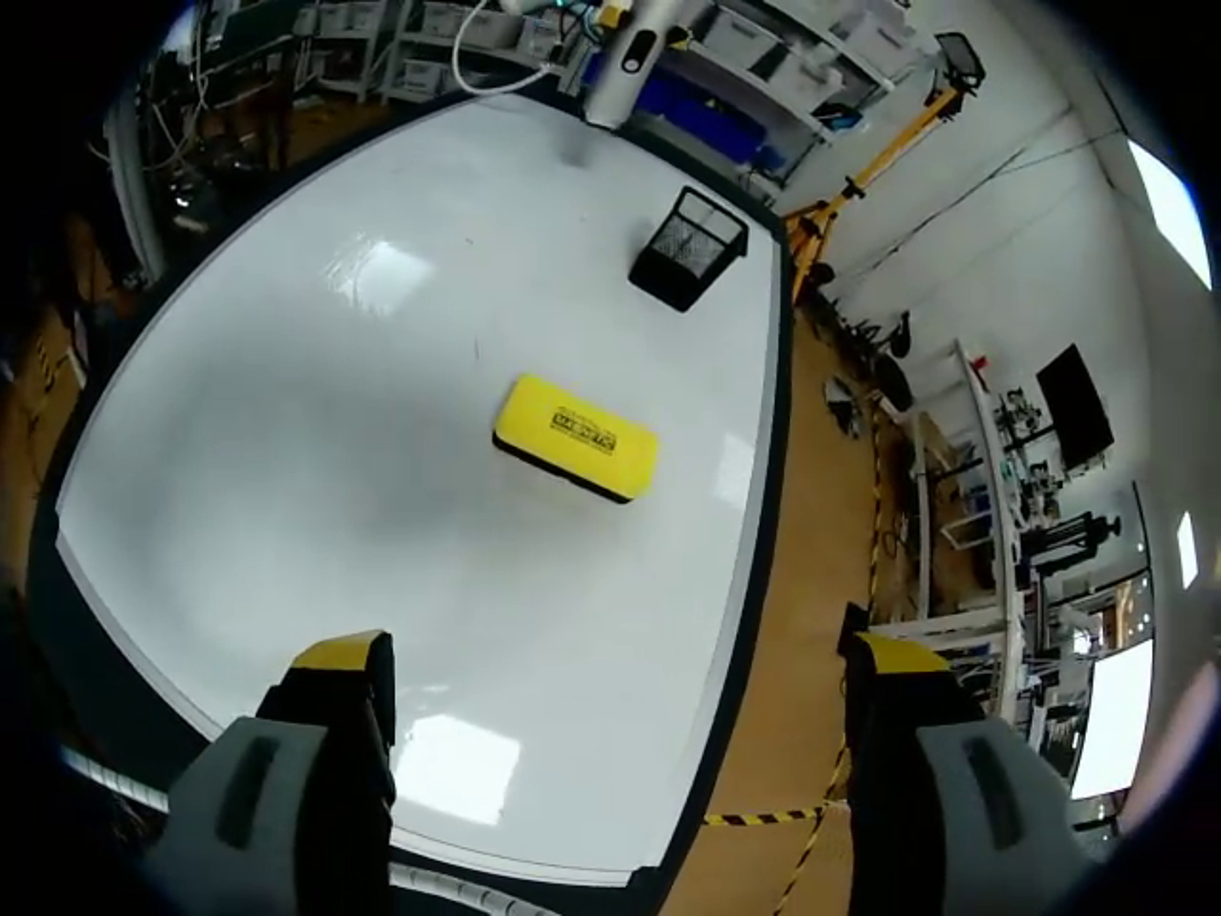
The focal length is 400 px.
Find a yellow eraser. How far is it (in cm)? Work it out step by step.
Position in the image: (548, 428)
Endpoints: (505, 406), (652, 475)
Apparent size = √((652 − 505)² + (475 − 406)²) = 162 px
Actual size ≈ 10.8 cm
Distance = focal length × actual size / apparent size = 400 × 10.8 / 162 = 26.7 cm
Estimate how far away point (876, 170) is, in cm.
110.5
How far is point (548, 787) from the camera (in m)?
0.194
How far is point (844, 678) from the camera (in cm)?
134.0
